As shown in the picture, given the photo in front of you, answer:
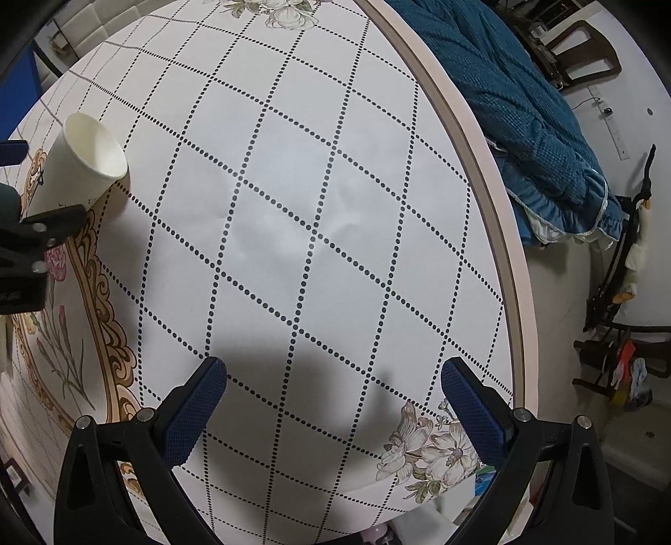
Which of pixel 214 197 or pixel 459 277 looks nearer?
pixel 214 197

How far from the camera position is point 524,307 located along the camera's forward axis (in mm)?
188

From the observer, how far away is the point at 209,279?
0.510ft

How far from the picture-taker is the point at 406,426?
19.1 centimetres

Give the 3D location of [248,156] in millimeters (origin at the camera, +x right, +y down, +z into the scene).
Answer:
(-58, -87, 153)

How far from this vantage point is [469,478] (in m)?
0.206

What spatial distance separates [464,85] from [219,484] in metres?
1.069

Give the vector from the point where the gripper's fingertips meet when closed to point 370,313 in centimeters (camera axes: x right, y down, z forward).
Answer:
(2.5, -1.6, 4.8)

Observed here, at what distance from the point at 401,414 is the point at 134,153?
0.298m

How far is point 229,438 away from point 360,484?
0.128 meters

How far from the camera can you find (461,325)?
19.2cm

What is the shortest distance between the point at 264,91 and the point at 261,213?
10.0 centimetres

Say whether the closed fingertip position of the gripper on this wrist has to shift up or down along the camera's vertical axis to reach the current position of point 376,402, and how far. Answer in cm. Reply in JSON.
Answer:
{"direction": "down", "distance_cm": 5.5}

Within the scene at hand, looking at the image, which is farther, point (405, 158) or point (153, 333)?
point (405, 158)

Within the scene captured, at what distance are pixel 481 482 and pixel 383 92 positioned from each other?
1.384 ft

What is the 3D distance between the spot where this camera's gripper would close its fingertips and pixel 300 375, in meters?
0.056

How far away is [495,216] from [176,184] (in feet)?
0.807

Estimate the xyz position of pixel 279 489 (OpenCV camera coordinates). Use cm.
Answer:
(-4.8, 18.3, 17.5)

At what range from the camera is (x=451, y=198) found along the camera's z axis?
7.17 inches

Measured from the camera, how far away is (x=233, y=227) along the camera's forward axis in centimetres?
15.6

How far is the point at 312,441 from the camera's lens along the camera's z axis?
0.584 ft

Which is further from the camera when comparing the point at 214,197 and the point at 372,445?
the point at 372,445

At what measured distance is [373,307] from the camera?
17.7 cm

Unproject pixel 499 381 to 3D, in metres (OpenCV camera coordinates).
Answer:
(0.164, 0.096, 0.205)

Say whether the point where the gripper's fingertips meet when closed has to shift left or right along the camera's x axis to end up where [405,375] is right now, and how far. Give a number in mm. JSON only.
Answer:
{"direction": "right", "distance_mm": 54}
